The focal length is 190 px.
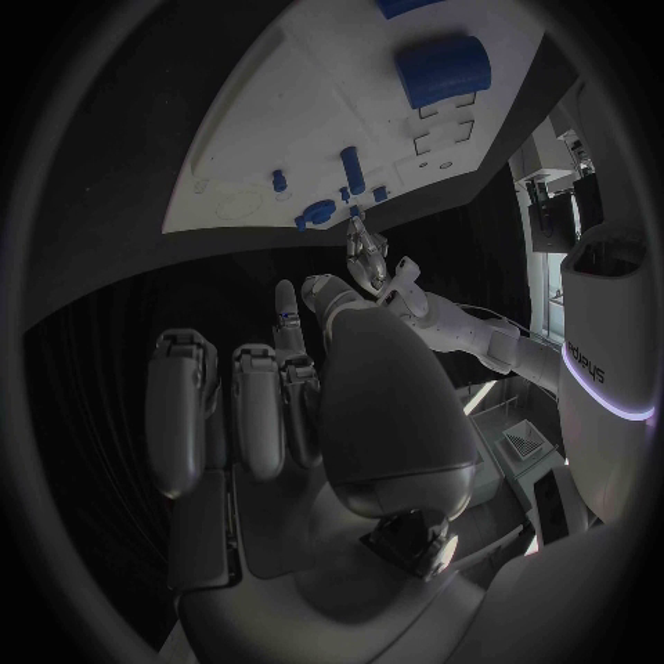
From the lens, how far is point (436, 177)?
0.888 feet

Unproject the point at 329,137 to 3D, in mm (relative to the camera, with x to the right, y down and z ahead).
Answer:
(2, -132, 125)

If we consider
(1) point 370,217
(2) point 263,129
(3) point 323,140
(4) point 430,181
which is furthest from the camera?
(1) point 370,217

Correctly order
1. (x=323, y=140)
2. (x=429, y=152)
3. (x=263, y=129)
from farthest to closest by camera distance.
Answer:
(x=429, y=152), (x=323, y=140), (x=263, y=129)

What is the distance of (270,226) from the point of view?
312mm

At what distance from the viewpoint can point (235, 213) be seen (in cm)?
21.6

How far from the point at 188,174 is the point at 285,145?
8.7 centimetres

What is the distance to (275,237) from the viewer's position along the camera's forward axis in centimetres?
39.0

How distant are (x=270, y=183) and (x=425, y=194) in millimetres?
411

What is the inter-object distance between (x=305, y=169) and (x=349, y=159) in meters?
0.046

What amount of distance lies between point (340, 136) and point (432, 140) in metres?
0.104

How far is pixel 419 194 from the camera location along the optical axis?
376mm

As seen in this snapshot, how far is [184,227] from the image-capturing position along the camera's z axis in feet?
0.587

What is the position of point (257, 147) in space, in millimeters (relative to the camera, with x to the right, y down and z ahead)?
(-53, -111, 108)

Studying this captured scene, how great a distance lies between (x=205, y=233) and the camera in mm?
224

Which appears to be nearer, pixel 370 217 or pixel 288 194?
pixel 288 194

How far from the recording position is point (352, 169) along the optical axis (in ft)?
0.498

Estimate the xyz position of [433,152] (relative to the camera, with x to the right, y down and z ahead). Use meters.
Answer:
(0.145, -0.195, 0.184)

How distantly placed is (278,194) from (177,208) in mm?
126

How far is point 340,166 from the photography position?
181mm

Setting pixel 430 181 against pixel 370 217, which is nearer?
pixel 430 181

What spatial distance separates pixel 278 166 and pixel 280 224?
7.36 inches

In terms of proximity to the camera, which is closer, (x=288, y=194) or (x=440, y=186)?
(x=288, y=194)
